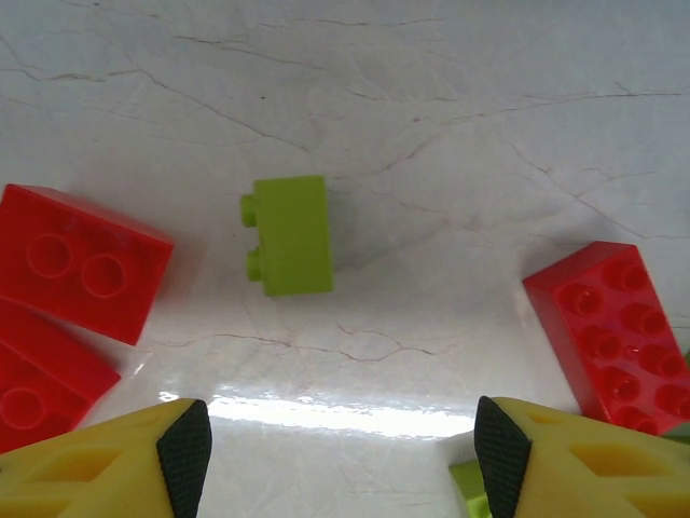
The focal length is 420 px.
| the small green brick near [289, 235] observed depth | 0.11 metres |
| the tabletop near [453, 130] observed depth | 0.14 metres |
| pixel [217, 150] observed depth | 0.14 metres |
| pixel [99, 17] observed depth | 0.13 metres |
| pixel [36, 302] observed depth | 0.12 metres |
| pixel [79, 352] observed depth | 0.14 metres |
